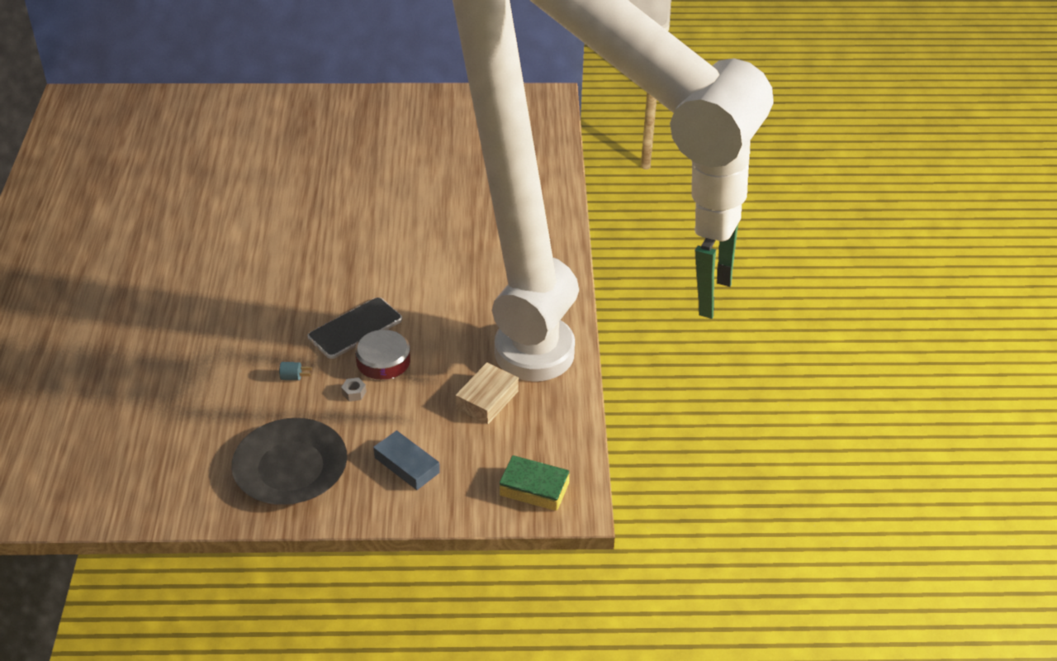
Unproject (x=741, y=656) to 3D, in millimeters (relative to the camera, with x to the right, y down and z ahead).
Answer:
(426, 650, 2749)

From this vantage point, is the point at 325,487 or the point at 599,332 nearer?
the point at 325,487

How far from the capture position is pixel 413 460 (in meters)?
1.993

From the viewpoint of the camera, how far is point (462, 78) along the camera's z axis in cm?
273.7

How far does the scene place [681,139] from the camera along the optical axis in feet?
5.624

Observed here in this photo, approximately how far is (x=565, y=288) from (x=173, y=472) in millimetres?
638

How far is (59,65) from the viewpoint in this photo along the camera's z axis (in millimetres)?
2698

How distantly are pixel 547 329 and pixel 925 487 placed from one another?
4.505 feet

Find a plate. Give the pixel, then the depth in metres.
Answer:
(289, 461), 2.015 metres

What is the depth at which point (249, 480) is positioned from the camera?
77.89 inches

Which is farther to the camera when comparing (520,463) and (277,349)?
(277,349)

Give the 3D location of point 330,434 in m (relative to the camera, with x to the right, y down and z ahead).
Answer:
(-0.293, 0.153, 2.039)

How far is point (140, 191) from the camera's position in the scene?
8.137ft

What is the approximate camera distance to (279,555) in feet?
9.565

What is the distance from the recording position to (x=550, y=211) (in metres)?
2.453

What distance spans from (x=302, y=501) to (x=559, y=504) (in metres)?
0.363

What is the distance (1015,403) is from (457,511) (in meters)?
1.813

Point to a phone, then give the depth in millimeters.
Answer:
(353, 327), 2217 millimeters

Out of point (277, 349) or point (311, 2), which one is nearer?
point (277, 349)
